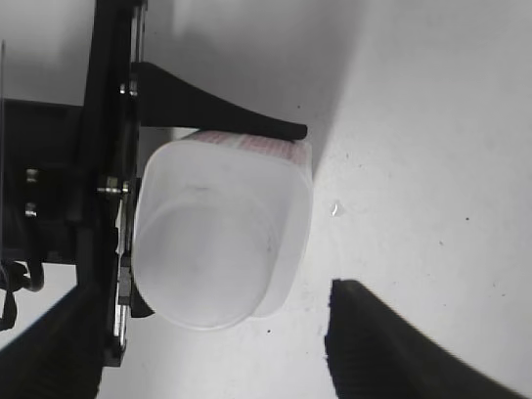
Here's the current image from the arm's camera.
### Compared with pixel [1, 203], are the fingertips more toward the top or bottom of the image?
Bottom.

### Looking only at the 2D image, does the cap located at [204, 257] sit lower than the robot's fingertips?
No.

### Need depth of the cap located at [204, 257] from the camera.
About 129 mm.

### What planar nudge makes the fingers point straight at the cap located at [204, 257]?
Left by 3 mm / up by 10 mm.

